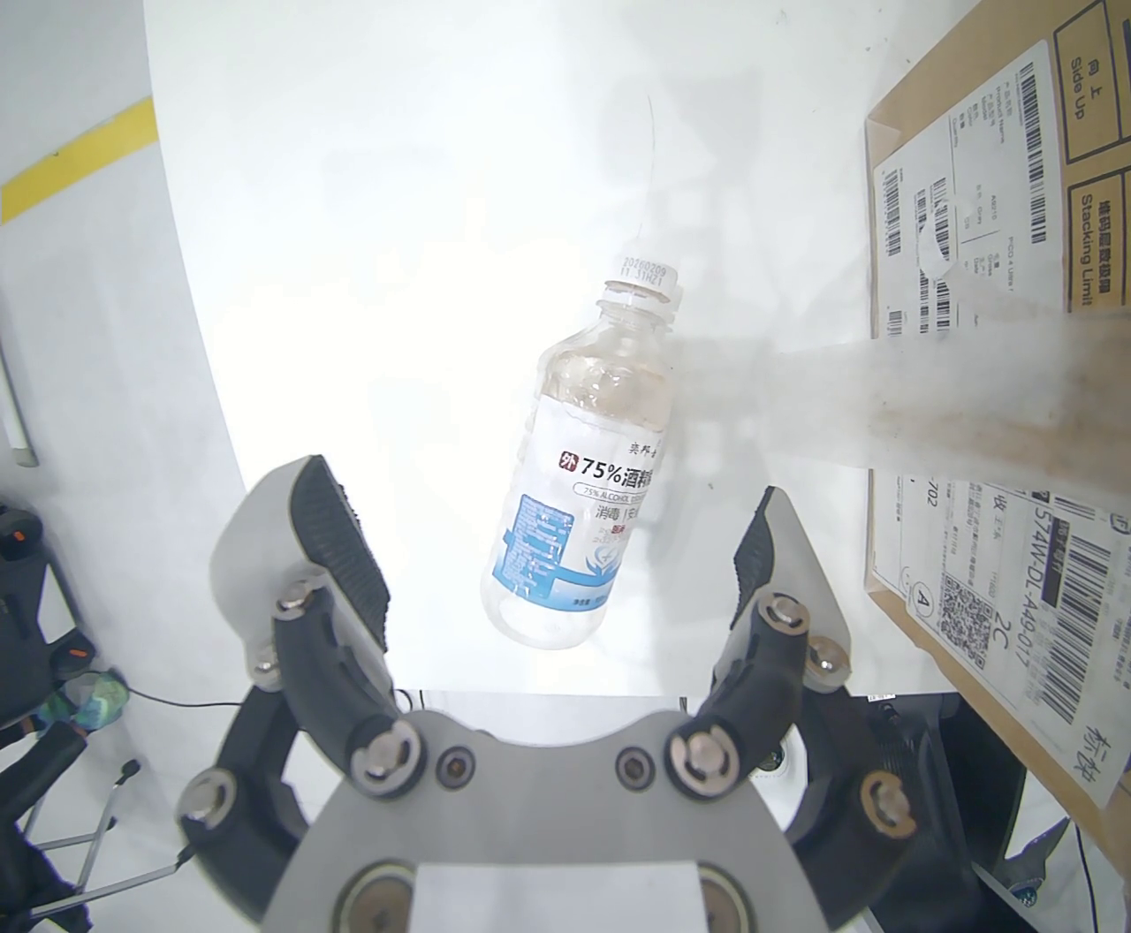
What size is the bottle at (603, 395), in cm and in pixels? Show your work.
True span ≈ 17.2 cm
Edges: (537, 647), (640, 259)
Span in pixels = √((640 − 537)² + (647 − 259)²) = 401 px
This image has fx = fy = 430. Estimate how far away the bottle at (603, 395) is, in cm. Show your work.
Distance from the camera = focal length × true span ÷ span in pixels = 430 × 17.2 ÷ 401 = 18.4 cm
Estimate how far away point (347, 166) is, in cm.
21.5
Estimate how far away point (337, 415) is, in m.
0.255
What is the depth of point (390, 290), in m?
0.229
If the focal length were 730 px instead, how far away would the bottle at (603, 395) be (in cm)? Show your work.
Distance from the camera = focal length × true span ÷ span in pixels = 730 × 17.2 ÷ 401 = 31.3 cm
